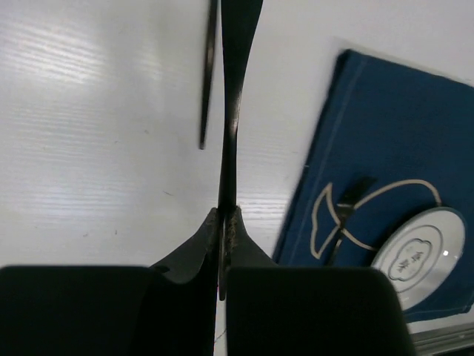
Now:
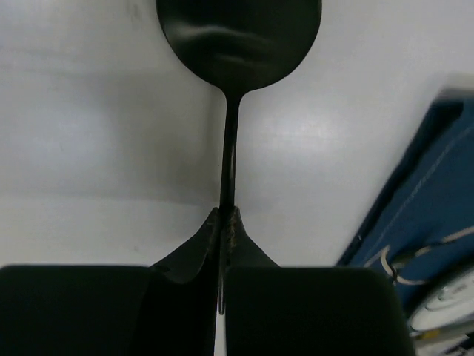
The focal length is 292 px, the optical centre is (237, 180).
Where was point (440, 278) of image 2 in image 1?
[381, 243]
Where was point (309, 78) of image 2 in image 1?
[261, 25]
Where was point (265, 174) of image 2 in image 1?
hidden
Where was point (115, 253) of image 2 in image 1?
[133, 133]
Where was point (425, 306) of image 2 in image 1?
hidden
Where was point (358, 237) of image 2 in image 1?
[306, 165]
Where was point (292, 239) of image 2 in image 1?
[257, 156]
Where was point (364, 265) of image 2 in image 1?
[314, 206]
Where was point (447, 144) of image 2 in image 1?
[349, 87]
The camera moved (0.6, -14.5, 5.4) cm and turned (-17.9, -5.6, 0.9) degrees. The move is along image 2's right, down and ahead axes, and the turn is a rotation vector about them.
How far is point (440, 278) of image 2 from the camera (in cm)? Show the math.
Match in image 1: (381, 243)
Lens distortion: small
Without the rotation = (381, 243) rotated by (17.9, 5.6, -0.9) degrees = (416, 149)
Shift in y = 149 - 278 = -129 px
Pixels from centre = 149 - 180 = -31 px
Depth = (focal length × move down - pixels from centre × move ahead) / shift = (292 × (-14.5) - (-31) × 5.4) / (-129) = (-4234 - (-167.4)) / (-129) = -4066.6 / (-129) = 31.5 cm
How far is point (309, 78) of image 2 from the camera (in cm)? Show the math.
Match in image 1: (261, 25)
Lens distortion: small
Without the rotation = (261, 25) rotated by (17.9, 5.6, -0.9) degrees = (297, -126)
Shift in y = -126 - 78 = -204 px
Pixels from centre = -126 - 180 = -306 px
Depth = (focal length × move down - pixels from centre × move ahead) / shift = (292 × (-14.5) - (-306) × 5.4) / (-204) = (-4234 - (-1652.4)) / (-204) = -2581.6 / (-204) = 12.7 cm
